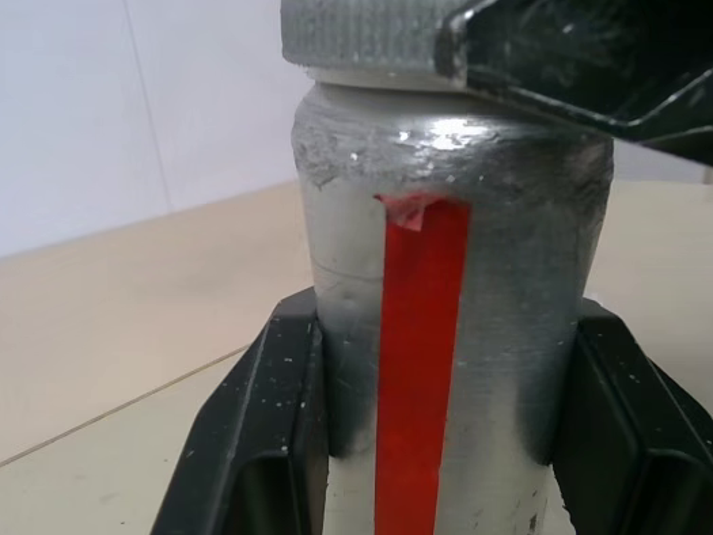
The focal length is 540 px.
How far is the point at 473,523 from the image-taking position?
0.079 m

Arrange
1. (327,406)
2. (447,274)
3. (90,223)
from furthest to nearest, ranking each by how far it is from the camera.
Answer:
(90,223)
(327,406)
(447,274)

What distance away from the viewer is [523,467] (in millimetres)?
78

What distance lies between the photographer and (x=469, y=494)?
0.076 meters

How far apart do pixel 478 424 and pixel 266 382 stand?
2.8cm

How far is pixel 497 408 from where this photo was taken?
70 millimetres

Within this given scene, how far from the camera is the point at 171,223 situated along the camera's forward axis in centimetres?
62.8

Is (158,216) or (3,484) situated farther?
(158,216)

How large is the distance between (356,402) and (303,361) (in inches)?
0.44

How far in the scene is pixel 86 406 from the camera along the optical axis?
0.935 feet

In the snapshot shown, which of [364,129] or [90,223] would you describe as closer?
[364,129]

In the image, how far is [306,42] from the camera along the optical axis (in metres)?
0.061

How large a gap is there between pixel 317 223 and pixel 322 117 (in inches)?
0.53

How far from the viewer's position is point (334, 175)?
6.4cm

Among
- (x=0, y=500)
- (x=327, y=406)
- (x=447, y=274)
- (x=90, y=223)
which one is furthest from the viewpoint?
(x=90, y=223)

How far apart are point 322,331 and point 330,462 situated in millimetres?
24

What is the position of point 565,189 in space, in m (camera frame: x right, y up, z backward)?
(0.024, 0.009, -0.059)

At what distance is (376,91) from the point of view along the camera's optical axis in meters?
0.061

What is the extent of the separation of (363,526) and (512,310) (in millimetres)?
47

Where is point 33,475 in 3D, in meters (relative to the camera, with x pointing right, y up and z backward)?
(-0.142, -0.092, -0.238)

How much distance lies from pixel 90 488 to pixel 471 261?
22.9 centimetres

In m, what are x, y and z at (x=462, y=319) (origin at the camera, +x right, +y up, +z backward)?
(0.012, -0.006, -0.063)

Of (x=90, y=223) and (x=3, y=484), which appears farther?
(x=90, y=223)
